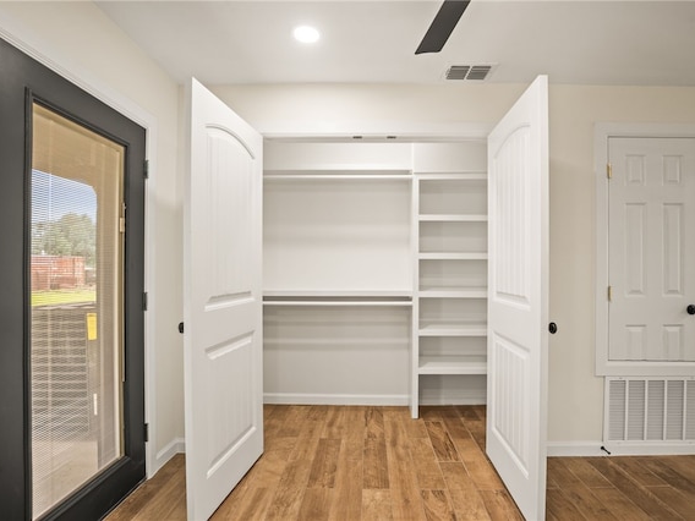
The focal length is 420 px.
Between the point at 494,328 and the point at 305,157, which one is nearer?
the point at 494,328

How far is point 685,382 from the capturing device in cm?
291

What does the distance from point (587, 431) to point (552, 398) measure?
346 mm

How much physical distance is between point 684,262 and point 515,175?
1.61 meters

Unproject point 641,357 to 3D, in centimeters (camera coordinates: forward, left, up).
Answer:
(291, -206, -68)

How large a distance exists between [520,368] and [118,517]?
2206mm

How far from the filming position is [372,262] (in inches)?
158

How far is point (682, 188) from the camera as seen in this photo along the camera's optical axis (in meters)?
2.88

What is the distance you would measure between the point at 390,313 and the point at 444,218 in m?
1.03

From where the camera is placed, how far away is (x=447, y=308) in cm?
394

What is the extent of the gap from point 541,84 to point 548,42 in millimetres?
617

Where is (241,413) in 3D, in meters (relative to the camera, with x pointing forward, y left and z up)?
(2.49, 0.62, -0.90)

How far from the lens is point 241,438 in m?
2.51

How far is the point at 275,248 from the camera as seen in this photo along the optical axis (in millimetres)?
4056

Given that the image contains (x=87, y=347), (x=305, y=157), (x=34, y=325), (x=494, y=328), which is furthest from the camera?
(x=305, y=157)

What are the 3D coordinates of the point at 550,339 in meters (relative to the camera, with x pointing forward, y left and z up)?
(2.92, -1.42, -0.55)

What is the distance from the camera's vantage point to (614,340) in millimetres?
2908

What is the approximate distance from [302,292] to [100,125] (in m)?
2.16

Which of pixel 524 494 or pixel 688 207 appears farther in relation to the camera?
pixel 688 207

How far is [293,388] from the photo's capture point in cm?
401

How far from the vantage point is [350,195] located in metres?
4.00

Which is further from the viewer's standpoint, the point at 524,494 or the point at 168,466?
the point at 168,466

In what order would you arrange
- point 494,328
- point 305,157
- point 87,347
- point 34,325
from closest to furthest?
point 34,325
point 87,347
point 494,328
point 305,157
